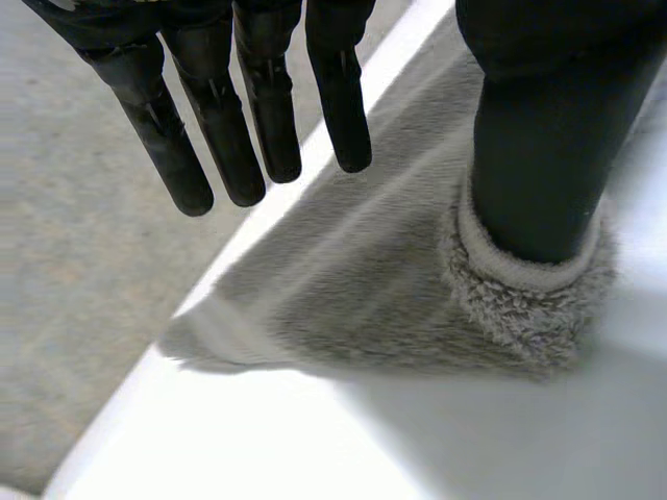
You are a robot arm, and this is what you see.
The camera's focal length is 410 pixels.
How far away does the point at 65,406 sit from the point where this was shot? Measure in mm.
547
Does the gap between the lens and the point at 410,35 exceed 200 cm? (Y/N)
N.
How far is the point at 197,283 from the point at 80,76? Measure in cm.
31.7
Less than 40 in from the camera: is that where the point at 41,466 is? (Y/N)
Y.
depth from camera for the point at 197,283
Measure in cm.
61.2
